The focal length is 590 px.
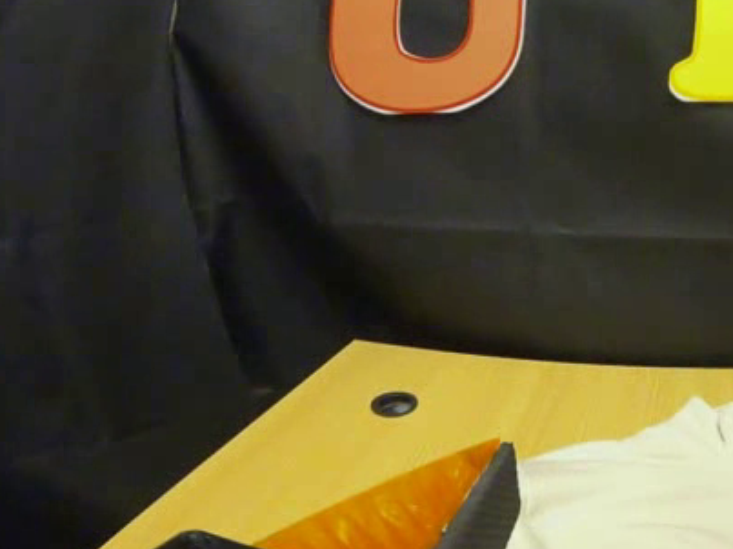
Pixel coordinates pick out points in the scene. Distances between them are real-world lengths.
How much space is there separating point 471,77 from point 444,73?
0.036m

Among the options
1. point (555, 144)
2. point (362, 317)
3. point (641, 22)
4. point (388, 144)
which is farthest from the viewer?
point (362, 317)

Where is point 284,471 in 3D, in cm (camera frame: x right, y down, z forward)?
(-9.8, 20.6, 53.5)

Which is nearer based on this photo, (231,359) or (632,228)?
(632,228)

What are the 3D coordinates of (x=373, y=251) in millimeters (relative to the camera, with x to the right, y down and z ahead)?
(10, -33, 784)

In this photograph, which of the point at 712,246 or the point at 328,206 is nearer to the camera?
the point at 712,246

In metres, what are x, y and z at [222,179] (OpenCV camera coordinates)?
(-0.228, -0.147, 0.864)

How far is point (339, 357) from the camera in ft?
2.584

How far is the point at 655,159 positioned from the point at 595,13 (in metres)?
0.197

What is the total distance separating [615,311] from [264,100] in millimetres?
564

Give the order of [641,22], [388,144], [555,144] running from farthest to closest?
[388,144] > [555,144] > [641,22]

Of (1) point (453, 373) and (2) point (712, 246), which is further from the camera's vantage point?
(1) point (453, 373)

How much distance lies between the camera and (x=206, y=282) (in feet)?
2.915

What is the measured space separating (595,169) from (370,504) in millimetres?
561

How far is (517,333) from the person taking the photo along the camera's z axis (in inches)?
28.36

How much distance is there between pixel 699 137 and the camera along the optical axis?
512 millimetres

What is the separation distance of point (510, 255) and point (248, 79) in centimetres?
45.9

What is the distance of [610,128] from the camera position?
0.564 m

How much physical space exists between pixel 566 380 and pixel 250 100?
0.589m

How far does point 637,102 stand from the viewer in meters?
0.538

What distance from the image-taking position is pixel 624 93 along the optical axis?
1.780 feet

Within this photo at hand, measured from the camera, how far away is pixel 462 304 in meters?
0.745

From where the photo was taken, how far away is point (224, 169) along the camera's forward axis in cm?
85.9
